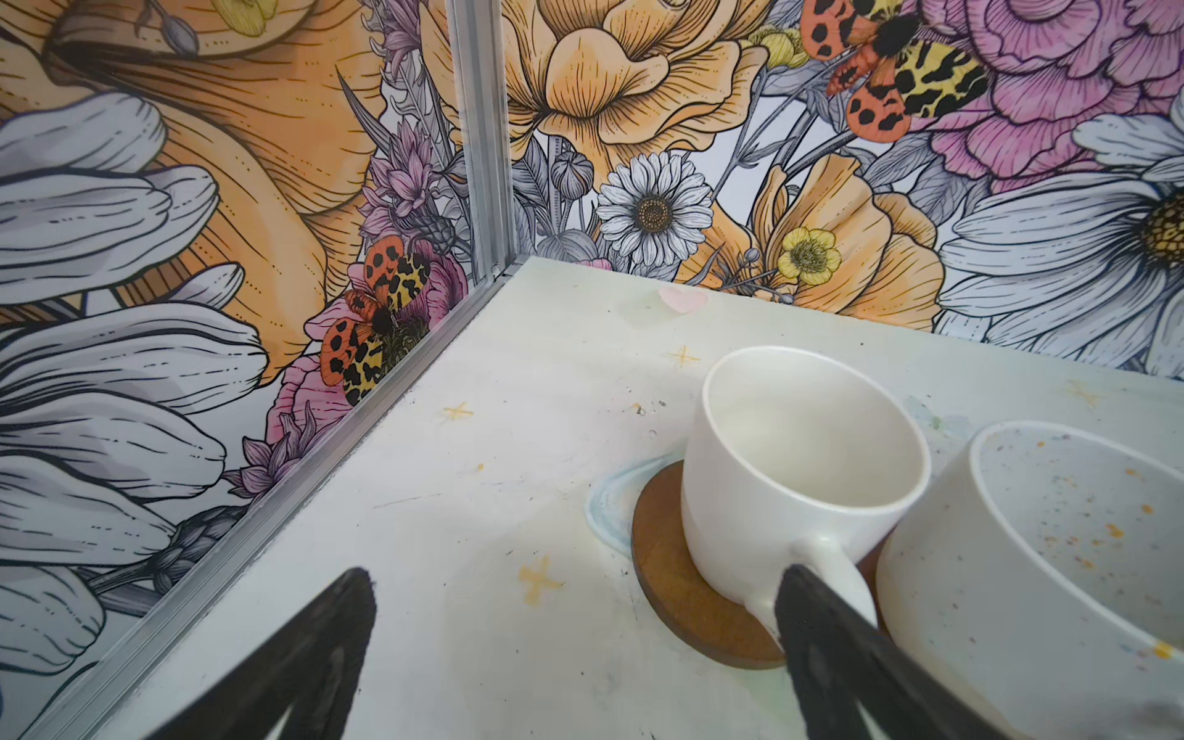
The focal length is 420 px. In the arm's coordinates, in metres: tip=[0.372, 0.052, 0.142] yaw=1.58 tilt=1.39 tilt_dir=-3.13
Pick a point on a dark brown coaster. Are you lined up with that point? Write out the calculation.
Dark brown coaster: at (673, 577)
Going straight down, the gripper lands: below the picture
Offset right in the picture ≈ 0.054 m
Offset up in the picture ≈ 0.063 m
Picture right, in the arm's axes = (cos(yaw), sin(yaw)) = (cos(1.58), sin(1.58)) = (-0.009, 1.000)
Picture up, in the arm's axes = (-sin(yaw), cos(yaw)) = (-1.000, -0.009)
Move = offset right × picture right + offset up × picture up = 0.054 × (-0.009, 1.000) + 0.063 × (-1.000, -0.009) = (-0.063, 0.053) m
Goal = tip + move = (0.372, 0.052) + (-0.063, 0.053) = (0.309, 0.105) m
Distance to move = √((-0.063)² + 0.053²) = 0.082 m
Lined up (within 0.02 m)? 0.082 ≥ 0.02, so no
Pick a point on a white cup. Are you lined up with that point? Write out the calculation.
White cup: at (801, 460)
Going straight down, the gripper lands: below the picture
Offset right in the picture ≈ 0.115 m
Offset up in the picture ≈ 0.090 m
Picture right, in the arm's axes = (cos(yaw), sin(yaw)) = (cos(1.58), sin(1.58)) = (-0.009, 1.000)
Picture up, in the arm's axes = (-sin(yaw), cos(yaw)) = (-1.000, -0.009)
Move = offset right × picture right + offset up × picture up = 0.115 × (-0.009, 1.000) + 0.090 × (-1.000, -0.009) = (-0.091, 0.114) m
Goal = tip + move = (0.372, 0.052) + (-0.091, 0.114) = (0.281, 0.166) m
Distance to move = √((-0.091)² + 0.114²) = 0.146 m
Lined up (within 0.02 m)? 0.146 ≥ 0.02, so no
